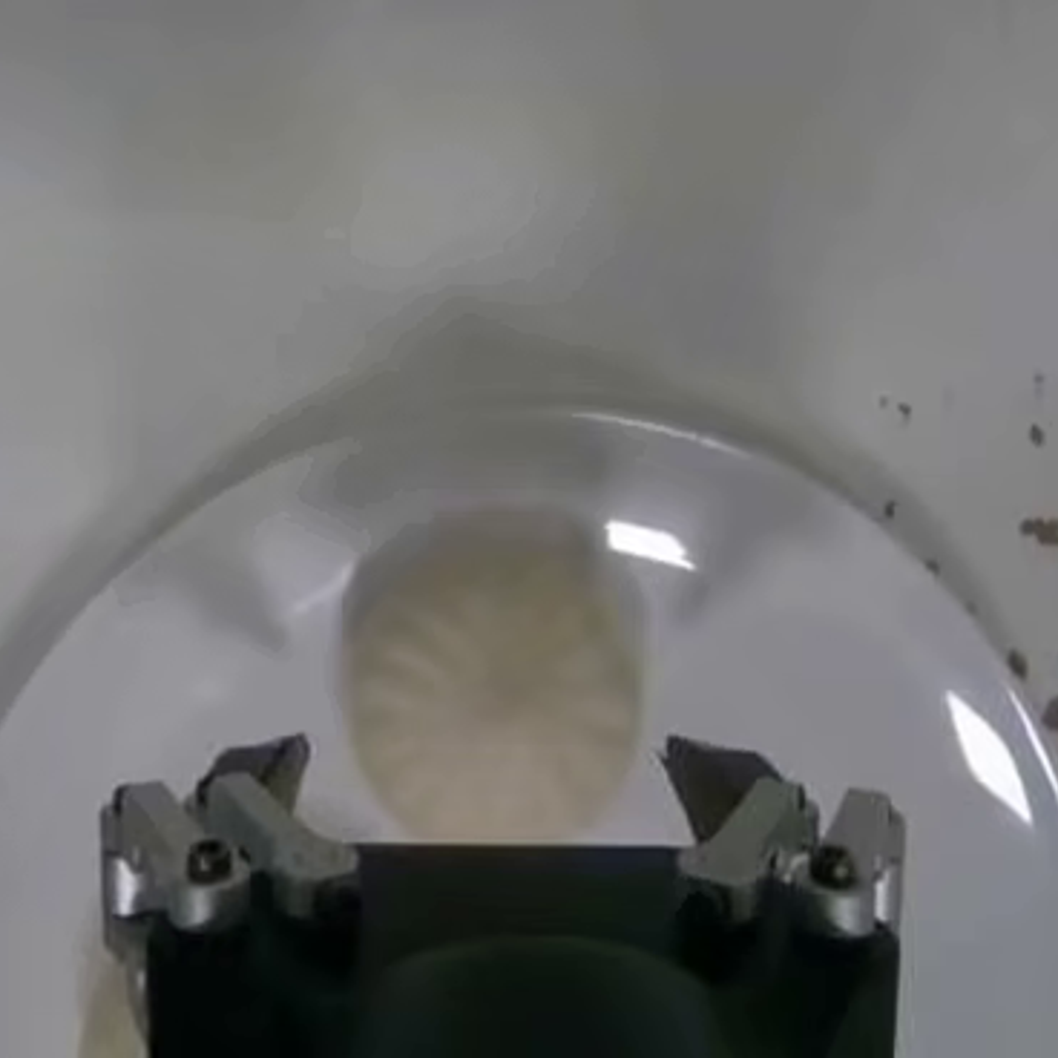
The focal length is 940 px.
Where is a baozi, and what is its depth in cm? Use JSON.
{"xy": [493, 677], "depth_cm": 26.4}
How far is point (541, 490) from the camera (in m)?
0.260
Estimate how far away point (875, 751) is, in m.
0.271
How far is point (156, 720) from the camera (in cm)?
25.3
